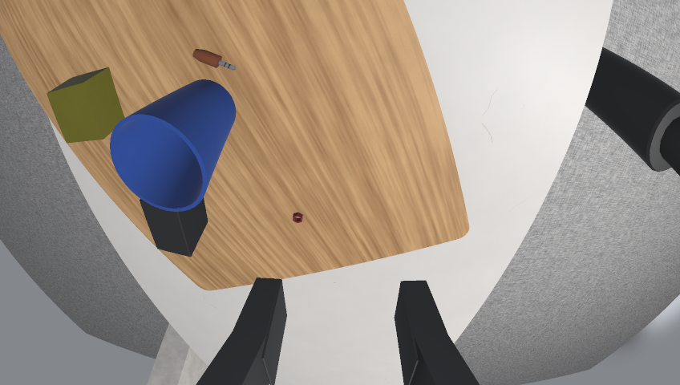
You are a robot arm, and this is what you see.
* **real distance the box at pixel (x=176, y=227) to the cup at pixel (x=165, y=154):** 75mm
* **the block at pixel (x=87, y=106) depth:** 200mm
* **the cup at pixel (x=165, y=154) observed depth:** 220mm
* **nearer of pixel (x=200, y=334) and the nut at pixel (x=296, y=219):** the nut at pixel (x=296, y=219)
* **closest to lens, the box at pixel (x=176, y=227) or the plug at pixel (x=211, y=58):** the plug
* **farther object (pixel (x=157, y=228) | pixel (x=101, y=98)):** pixel (x=157, y=228)
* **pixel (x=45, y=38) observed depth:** 189mm
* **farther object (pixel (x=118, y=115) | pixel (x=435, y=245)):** pixel (x=435, y=245)
